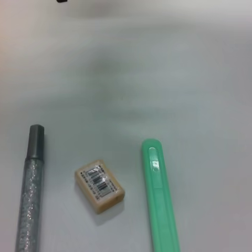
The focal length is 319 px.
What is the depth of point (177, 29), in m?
0.349
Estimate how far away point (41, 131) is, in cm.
25.0
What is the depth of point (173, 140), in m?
0.258
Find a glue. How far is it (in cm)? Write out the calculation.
Pixel: (29, 200)
Edge pixels: (22, 187), (42, 189)
Size in pixels = sqrt((42 - 22)^2 + (189 - 187)^2) = 20 px
Physical size: about 1.4 cm
Depth = focal length * physical size / size in pixels = 319 * 1.4 / 20 = 22.3 cm
